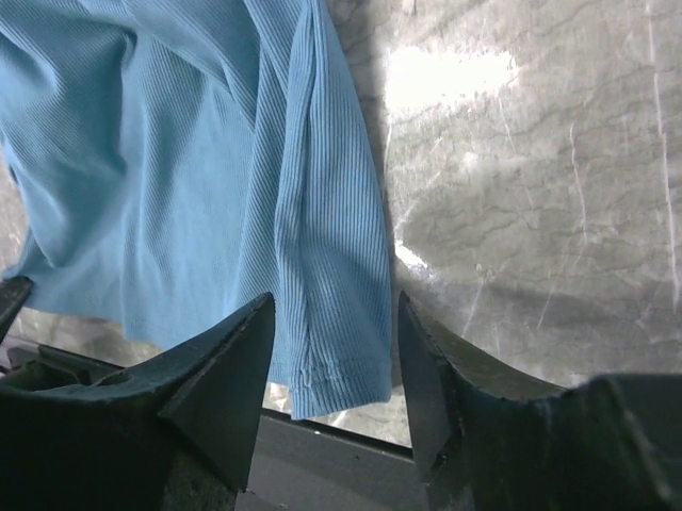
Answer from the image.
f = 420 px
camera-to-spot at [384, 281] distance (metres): 0.176
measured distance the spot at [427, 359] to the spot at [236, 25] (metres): 0.167
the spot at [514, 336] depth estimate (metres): 0.159
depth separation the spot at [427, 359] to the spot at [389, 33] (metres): 0.066
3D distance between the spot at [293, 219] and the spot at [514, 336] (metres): 0.097
